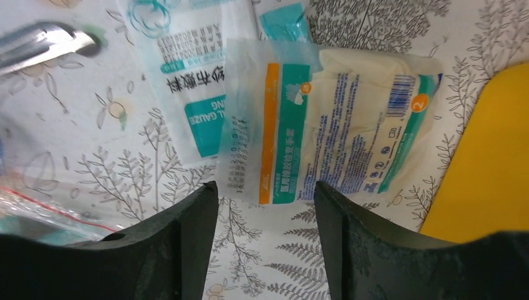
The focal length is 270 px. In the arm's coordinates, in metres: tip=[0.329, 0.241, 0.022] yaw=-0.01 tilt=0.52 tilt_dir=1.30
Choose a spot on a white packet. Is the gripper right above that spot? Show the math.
White packet: at (327, 104)
Where the gripper would land: (263, 179)
Error right in the image ≈ 0.034 m
Error up in the image ≈ 0.043 m
Image right, in the arm's axes = (cos(yaw), sin(yaw)) = (cos(-0.01), sin(-0.01)) = (1.000, -0.010)
Image up, in the arm's axes = (-sin(yaw), cos(yaw)) = (0.010, 1.000)
Move = error right * image right + error up * image up = 0.034 * (1.000, -0.010) + 0.043 * (0.010, 1.000) = (0.034, 0.043) m
New position = tip + move = (0.329, 0.241) + (0.034, 0.043) = (0.363, 0.284) m
Length of the move = sqrt(0.034^2 + 0.043^2) = 0.055 m
Lined up (within 0.02 m)? 0.055 >= 0.02, so no
